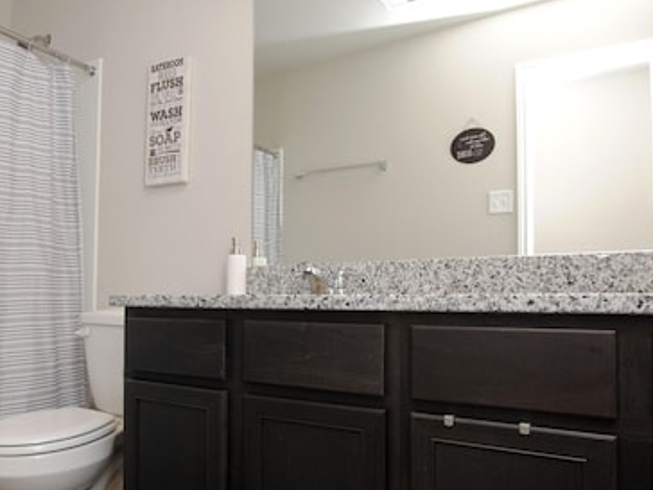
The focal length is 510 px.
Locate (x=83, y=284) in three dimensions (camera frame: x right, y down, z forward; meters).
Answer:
(-1.10, 0.18, 2.22)

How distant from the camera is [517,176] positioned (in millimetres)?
1485

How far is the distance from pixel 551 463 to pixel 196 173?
1576 millimetres

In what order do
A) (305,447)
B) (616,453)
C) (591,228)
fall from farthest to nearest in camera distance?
(591,228)
(305,447)
(616,453)

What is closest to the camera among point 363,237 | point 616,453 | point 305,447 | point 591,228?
point 616,453

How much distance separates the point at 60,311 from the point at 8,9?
1770 millimetres

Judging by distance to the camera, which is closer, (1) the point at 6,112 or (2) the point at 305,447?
(2) the point at 305,447

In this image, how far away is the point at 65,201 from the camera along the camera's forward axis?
85.7 inches

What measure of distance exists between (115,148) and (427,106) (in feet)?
4.55

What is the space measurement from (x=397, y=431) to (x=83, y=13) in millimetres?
2421

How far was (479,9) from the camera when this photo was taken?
61.7 inches

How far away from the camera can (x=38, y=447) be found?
1.37 meters

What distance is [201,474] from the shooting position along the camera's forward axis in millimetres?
1230

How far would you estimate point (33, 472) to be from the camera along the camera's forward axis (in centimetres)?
136

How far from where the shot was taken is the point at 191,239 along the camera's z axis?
1995mm

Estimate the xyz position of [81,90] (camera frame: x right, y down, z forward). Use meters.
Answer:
(-1.15, -0.72, 2.36)

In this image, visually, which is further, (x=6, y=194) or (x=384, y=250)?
(x=6, y=194)

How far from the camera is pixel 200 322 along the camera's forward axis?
1.29 m

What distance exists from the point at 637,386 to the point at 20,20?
3156 mm

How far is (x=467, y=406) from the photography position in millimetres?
969

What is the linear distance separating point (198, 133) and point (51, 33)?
1213 mm

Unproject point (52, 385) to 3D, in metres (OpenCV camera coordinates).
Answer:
(-1.14, 0.58, 2.01)

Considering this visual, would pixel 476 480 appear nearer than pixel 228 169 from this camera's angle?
Yes
